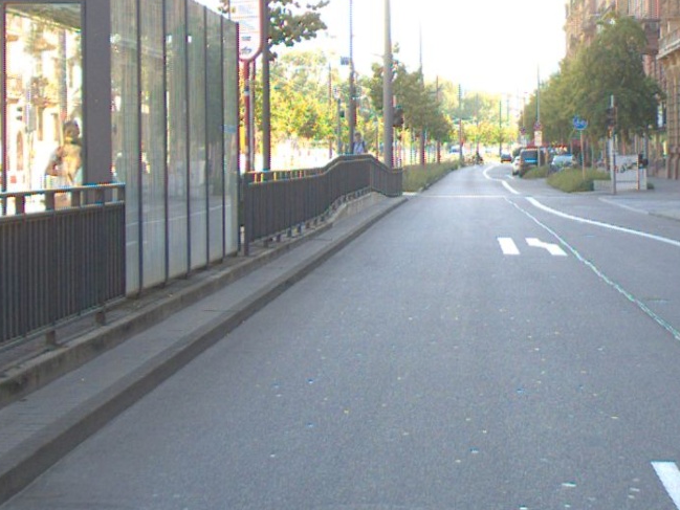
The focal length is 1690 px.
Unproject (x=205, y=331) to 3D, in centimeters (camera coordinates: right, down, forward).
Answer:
(-105, 57, 1360)

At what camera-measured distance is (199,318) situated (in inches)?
573

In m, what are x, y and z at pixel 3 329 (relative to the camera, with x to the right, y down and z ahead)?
(-1.87, 0.39, 9.76)

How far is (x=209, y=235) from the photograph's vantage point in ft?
58.9

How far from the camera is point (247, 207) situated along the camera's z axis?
20.5 metres

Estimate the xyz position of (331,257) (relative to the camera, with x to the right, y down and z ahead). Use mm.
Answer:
(-103, 23, 24300)

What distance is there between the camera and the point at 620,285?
67.0 feet

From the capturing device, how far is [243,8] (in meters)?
22.9

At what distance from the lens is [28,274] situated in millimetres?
10334

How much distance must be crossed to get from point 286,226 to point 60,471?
1601 cm

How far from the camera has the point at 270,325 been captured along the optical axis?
1518 cm

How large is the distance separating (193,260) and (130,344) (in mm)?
4208

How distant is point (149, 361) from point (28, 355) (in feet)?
4.13

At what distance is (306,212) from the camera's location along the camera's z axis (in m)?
27.4

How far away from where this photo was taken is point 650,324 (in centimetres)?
1549
